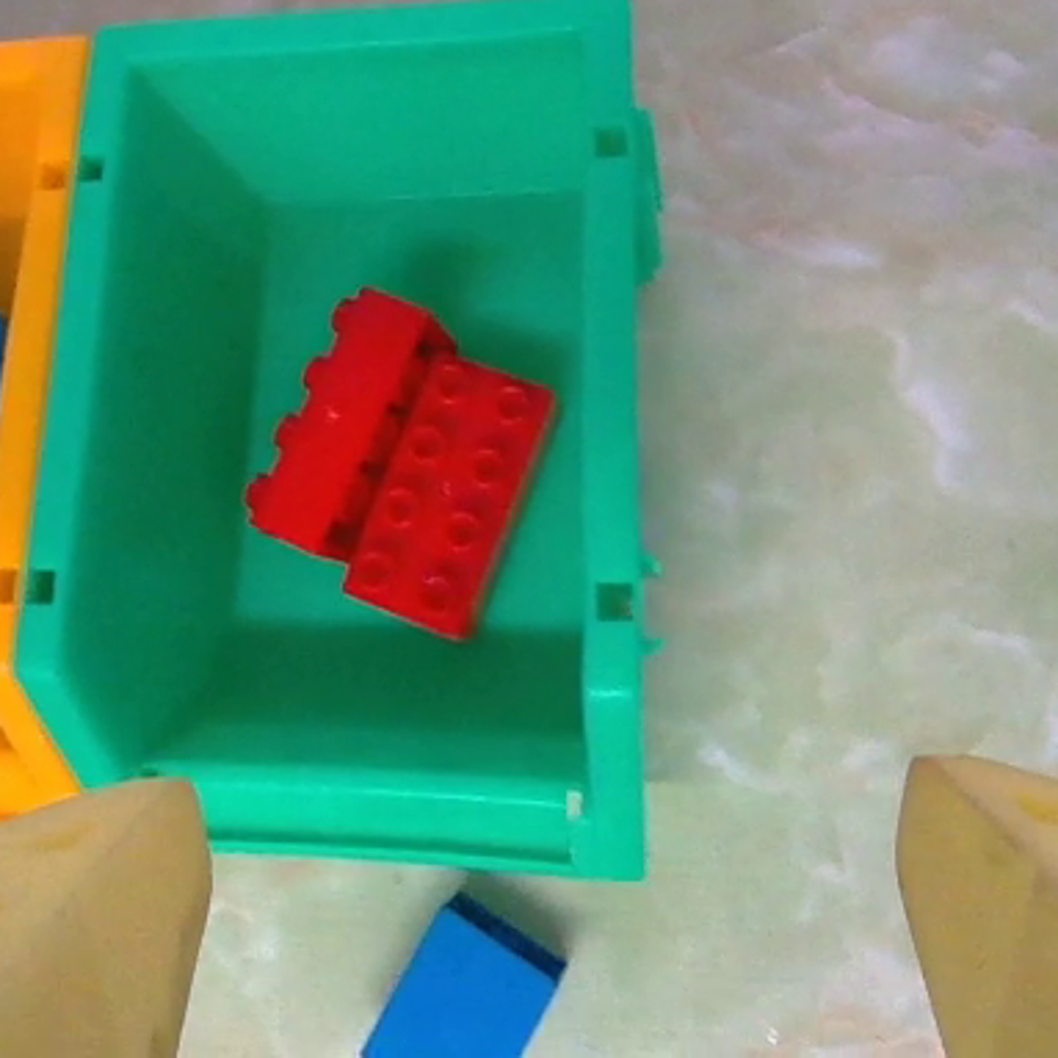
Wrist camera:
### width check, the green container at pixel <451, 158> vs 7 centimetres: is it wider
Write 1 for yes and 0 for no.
1

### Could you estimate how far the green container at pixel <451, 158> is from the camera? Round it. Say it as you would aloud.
Twenty-eight centimetres.

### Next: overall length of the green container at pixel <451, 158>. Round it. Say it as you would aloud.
Eighteen centimetres.

